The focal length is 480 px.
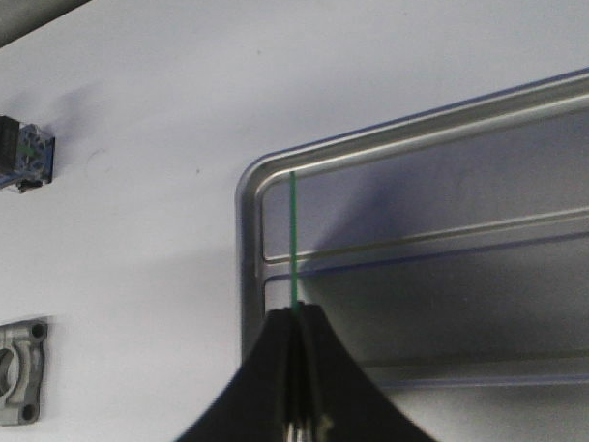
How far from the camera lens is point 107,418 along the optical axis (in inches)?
9.12

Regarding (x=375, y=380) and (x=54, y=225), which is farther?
(x=54, y=225)

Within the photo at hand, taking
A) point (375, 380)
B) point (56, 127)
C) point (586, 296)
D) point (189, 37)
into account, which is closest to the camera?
point (586, 296)

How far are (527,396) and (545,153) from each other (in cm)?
8.3

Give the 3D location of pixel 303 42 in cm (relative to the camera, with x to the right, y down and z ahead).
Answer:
(0.4, -8.9, 23.8)

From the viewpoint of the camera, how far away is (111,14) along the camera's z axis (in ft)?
1.035

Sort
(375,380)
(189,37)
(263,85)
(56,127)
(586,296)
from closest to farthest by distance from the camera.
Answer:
(586,296) → (375,380) → (263,85) → (189,37) → (56,127)

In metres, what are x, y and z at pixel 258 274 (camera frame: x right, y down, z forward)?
(-0.016, 0.023, 0.210)

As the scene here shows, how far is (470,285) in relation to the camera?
0.171 m

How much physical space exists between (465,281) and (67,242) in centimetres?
22.1

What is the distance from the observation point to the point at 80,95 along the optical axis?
308 mm

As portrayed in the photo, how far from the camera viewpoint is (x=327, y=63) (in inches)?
8.96

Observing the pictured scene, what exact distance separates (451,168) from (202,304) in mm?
126

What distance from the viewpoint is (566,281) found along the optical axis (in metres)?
0.159

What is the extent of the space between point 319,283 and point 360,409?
0.124 meters

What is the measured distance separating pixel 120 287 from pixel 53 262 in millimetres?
58

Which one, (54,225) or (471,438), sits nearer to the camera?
(471,438)

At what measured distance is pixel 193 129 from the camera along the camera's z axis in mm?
256

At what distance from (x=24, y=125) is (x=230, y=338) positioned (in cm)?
19.1

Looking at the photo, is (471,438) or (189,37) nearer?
(471,438)

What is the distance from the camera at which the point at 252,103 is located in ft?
0.795

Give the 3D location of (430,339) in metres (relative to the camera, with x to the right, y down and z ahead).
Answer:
(0.049, 0.042, 0.172)

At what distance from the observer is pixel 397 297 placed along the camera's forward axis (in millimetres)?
181
